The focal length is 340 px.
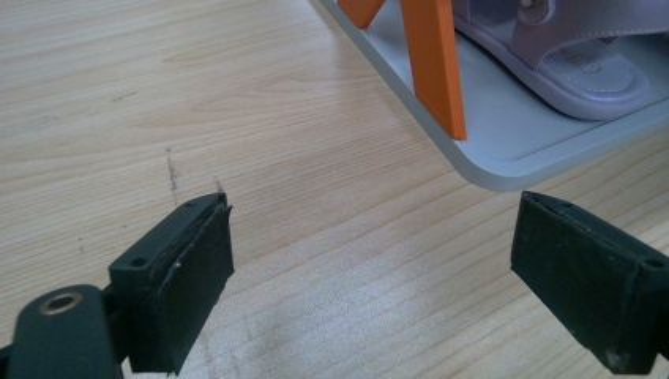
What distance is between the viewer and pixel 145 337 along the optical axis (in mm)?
64

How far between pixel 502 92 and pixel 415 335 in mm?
144

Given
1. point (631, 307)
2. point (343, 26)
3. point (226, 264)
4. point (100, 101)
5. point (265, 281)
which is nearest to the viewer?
point (631, 307)

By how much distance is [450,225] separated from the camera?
15.8cm

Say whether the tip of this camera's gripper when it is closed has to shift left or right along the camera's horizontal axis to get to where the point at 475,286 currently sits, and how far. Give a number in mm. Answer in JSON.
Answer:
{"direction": "right", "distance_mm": 49}

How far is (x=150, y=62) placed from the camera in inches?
8.86

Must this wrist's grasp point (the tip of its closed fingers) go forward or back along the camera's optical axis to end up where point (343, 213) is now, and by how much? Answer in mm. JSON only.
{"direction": "forward", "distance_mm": 48}

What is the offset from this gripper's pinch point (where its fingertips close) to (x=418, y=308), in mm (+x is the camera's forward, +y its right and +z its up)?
(24, 24, -40)

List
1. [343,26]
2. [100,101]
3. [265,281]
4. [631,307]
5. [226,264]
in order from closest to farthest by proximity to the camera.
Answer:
[631,307] < [226,264] < [265,281] < [100,101] < [343,26]

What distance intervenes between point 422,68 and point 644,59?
152 mm

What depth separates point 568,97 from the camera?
17.4 cm

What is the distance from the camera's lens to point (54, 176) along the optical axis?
0.174m

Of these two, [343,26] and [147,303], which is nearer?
[147,303]

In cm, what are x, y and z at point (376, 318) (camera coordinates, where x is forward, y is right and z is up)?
(13.5, 1.6, -5.1)

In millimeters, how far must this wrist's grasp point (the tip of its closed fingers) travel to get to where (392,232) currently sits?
47

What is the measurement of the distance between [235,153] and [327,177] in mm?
51

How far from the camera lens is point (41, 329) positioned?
0.175 ft

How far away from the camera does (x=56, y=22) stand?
0.825 feet

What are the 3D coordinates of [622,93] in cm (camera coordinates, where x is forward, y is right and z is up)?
(17.3, 14.7, 4.9)

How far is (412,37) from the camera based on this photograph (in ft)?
0.559

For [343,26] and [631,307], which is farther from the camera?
[343,26]

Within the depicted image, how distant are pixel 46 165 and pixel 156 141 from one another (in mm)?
56

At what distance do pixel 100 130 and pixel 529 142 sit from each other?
9.14 inches

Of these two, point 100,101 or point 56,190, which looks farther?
point 100,101

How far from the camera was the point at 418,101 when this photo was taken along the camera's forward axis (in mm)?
187

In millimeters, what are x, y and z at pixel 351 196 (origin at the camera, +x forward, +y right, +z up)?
(167, 8, -3)

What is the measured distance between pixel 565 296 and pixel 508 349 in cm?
6.5
